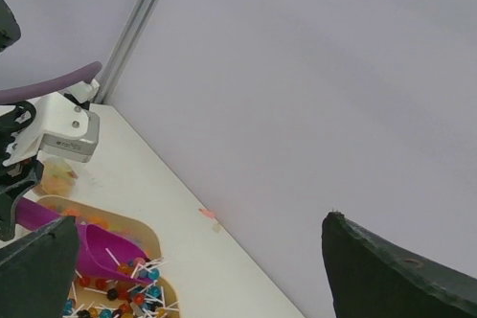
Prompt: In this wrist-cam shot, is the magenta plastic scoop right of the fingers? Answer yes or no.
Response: No

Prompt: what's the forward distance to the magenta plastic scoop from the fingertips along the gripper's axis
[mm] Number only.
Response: 147

